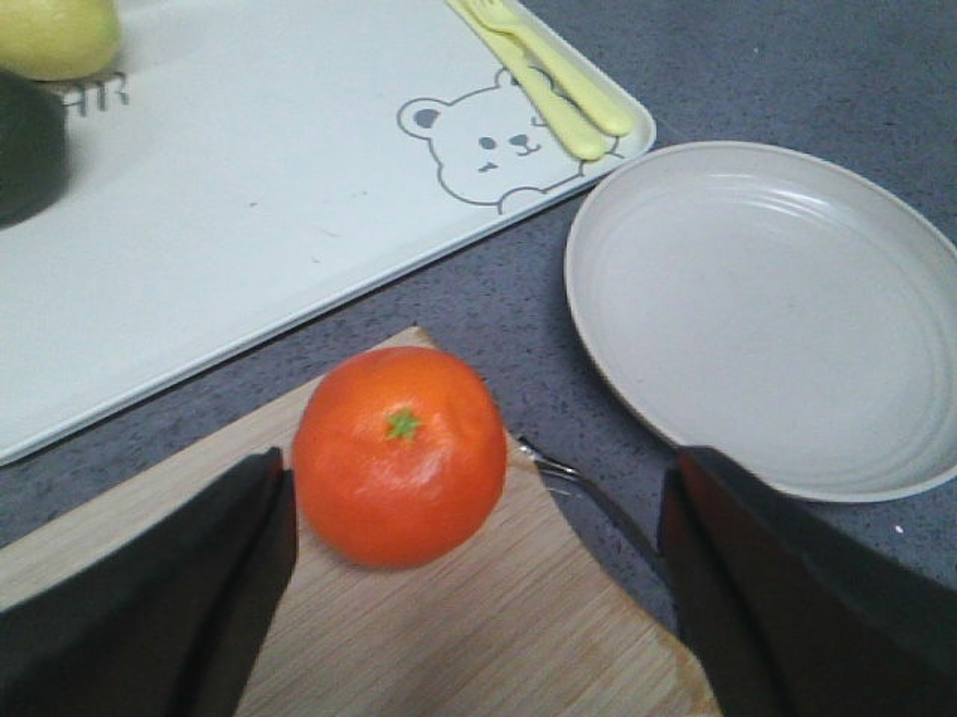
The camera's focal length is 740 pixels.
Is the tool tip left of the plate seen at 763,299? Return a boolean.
True
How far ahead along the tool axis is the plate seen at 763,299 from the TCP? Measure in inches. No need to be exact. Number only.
9
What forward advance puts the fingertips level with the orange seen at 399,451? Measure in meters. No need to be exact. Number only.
0.10
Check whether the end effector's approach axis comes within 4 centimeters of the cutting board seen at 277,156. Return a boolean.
False
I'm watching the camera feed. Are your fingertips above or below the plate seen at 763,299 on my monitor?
Below
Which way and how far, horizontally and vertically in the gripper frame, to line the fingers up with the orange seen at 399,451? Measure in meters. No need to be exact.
0.02 to the left, 0.04 down
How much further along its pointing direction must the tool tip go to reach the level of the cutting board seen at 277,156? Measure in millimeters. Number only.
289
